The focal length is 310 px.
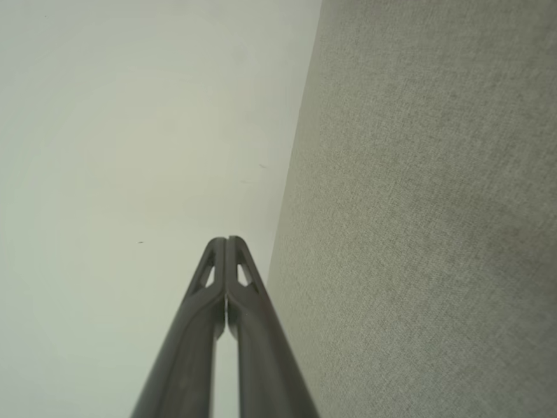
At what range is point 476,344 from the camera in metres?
0.15

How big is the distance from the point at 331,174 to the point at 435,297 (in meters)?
0.16

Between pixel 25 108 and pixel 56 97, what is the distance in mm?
47

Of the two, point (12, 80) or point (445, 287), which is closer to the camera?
point (445, 287)

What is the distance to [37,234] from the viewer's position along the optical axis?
0.47m

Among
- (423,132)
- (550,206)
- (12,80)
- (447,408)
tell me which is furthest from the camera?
(12,80)

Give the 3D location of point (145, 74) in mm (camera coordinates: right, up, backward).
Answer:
(-190, 193, -440)

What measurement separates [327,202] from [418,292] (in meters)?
0.14

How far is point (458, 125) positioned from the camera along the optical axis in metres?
0.17

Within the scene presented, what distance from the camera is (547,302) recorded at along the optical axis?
12.6 cm

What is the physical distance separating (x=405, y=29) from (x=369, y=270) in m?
0.16

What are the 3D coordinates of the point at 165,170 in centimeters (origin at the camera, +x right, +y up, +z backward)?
(-18.3, 6.4, -49.4)

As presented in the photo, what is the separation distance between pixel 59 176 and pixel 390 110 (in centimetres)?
47.6

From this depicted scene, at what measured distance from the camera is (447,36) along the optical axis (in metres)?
0.18

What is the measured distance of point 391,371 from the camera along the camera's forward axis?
0.649ft

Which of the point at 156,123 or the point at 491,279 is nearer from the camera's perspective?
the point at 491,279

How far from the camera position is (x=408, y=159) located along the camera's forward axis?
0.667 ft

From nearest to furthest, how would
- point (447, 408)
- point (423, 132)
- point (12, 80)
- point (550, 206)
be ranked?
point (550, 206)
point (447, 408)
point (423, 132)
point (12, 80)

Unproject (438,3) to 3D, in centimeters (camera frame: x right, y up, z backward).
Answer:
(8.9, 11.5, -19.3)

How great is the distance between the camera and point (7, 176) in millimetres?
428

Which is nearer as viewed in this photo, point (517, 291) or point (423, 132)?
point (517, 291)

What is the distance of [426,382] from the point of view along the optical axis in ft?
0.57

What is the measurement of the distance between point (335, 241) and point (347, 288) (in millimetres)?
46
